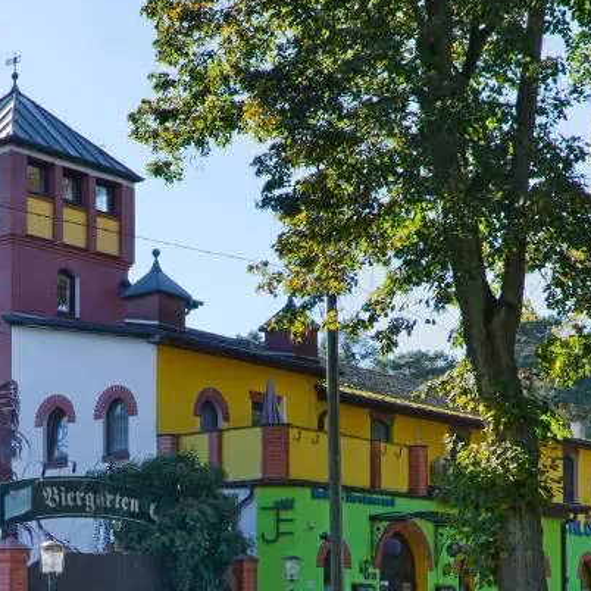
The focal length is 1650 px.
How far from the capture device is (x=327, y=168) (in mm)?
21176

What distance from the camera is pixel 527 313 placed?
23.2 meters

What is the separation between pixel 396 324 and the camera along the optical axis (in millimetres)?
22545

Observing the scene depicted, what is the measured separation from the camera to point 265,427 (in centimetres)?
3296

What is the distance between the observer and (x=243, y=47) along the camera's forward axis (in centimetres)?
2247

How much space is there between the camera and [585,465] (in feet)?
163

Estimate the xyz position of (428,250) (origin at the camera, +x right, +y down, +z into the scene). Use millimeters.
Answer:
(1652, -557, 20448)

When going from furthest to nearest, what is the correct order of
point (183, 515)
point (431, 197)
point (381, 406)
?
point (381, 406) > point (183, 515) > point (431, 197)

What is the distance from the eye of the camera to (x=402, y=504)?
36877 mm

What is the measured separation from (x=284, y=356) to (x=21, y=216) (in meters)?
7.55

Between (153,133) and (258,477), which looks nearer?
(153,133)

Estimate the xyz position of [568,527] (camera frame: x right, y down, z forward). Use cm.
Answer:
(762, 647, 4611)

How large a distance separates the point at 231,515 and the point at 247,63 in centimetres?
1123

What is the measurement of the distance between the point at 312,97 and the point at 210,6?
249cm

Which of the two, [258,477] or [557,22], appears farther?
[258,477]

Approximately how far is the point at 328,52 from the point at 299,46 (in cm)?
73

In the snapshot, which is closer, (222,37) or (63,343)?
(222,37)

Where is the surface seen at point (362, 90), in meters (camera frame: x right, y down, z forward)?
(0.84, -2.57, 20.66)

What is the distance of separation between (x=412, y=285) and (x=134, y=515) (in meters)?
10.1

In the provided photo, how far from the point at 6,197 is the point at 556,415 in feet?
58.7

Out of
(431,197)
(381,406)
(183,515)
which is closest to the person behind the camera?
(431,197)

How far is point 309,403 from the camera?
39767 mm

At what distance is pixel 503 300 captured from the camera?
21.1m
